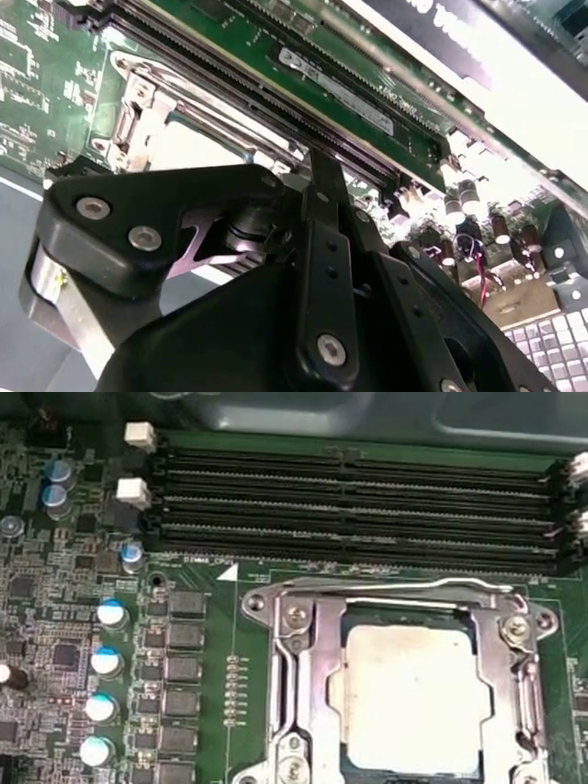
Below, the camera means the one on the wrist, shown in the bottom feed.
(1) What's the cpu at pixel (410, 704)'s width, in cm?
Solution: 4.9 centimetres
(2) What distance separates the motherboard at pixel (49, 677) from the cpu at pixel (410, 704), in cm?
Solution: 11.1 centimetres
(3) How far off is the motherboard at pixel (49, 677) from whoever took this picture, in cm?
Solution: 18.7 centimetres
